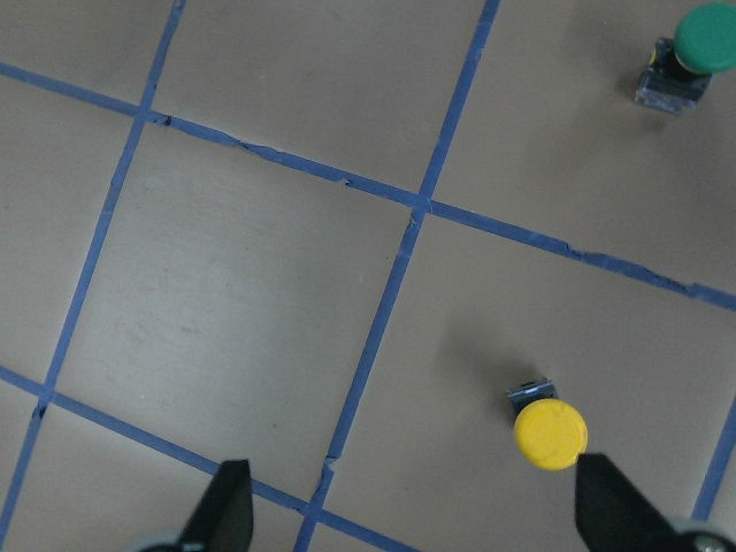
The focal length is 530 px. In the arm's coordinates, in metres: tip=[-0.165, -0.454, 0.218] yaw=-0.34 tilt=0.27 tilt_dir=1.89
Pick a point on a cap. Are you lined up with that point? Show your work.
Cap: at (550, 430)
Going straight down, the gripper lands at: (442, 387)
Offset right in the picture ~ 0.061 m
Offset up in the picture ~ -0.014 m
Picture right, in the arm's axes = (cos(yaw), sin(yaw)) = (cos(-0.34), sin(-0.34)) = (0.943, -0.333)
Picture up, in the arm's axes = (-sin(yaw), cos(yaw)) = (0.333, 0.943)
Move = offset right * picture right + offset up * picture up = 0.061 * (0.943, -0.333) + (-0.014) * (0.333, 0.943) = (0.053, -0.034) m
New position = tip + move = (-0.165, -0.454) + (0.053, -0.034) = (-0.112, -0.488) m
Distance to move = sqrt(0.053**2 + (-0.034)**2) = 0.063 m
Lined up (within 0.02 m)? 0.063 >= 0.02, so no
